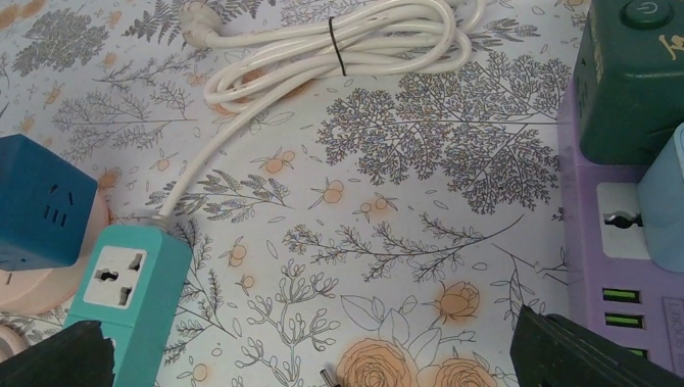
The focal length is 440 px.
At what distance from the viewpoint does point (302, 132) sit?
28.9 cm

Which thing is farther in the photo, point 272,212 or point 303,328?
point 272,212

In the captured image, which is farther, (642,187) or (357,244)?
(357,244)

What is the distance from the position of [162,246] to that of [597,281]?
0.703 feet

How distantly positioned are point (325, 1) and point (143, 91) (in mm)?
165

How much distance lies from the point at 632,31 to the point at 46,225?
0.277m

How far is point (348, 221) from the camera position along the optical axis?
0.253 metres

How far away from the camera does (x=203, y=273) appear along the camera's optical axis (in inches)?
10.33

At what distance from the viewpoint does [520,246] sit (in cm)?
22.4

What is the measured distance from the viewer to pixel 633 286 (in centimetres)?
17.7

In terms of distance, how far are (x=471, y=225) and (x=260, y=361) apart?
132 millimetres

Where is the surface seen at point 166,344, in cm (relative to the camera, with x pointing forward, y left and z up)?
(24.8, 10.2, -8.8)

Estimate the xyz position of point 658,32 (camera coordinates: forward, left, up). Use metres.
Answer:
(0.154, -0.107, 0.055)

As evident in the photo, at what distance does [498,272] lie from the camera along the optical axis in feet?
0.726

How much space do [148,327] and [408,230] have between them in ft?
0.500

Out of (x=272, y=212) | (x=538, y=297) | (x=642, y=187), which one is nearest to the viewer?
(x=642, y=187)

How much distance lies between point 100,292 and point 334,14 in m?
0.249

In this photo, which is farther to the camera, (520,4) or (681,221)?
(520,4)

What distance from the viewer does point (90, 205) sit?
0.823 ft

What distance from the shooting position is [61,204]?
9.13 inches

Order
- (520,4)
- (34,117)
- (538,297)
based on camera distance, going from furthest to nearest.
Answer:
(34,117)
(520,4)
(538,297)

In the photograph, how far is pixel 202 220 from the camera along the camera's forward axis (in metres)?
0.279

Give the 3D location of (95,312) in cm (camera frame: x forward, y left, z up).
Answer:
(23.3, 13.7, -6.6)
